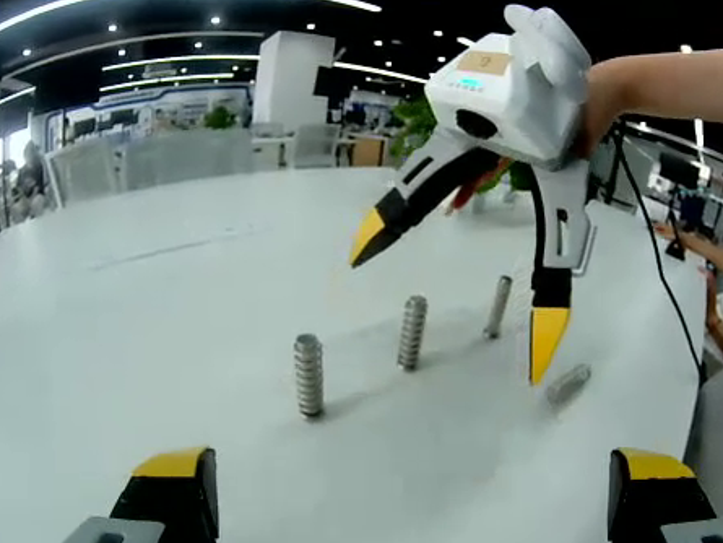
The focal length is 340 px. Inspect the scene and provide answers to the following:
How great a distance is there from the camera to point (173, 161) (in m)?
0.922

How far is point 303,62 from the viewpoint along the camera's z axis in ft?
13.740

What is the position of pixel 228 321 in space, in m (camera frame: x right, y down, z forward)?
(-0.120, 0.042, 0.291)

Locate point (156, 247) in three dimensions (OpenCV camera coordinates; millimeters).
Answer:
(-305, -41, 446)

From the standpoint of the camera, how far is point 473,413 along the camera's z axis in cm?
20.5

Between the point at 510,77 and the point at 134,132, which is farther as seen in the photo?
the point at 134,132

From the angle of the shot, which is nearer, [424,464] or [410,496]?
[410,496]

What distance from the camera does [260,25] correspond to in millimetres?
4040

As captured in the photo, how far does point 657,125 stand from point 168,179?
659.1cm

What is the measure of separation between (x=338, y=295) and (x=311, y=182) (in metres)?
0.632

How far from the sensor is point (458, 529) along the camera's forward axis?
12.9 centimetres

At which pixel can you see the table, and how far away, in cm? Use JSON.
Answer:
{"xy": [587, 464], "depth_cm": 15.7}

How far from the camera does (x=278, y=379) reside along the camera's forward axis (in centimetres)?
22.9

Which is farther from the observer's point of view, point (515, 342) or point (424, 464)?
point (515, 342)

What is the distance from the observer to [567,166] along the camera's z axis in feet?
0.531

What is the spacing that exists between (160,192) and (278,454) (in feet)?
2.890

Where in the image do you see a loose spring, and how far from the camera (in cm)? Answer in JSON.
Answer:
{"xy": [567, 387], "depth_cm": 21.5}

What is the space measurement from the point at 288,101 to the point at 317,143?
5.773 ft

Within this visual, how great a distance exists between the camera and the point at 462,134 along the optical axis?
0.186 m
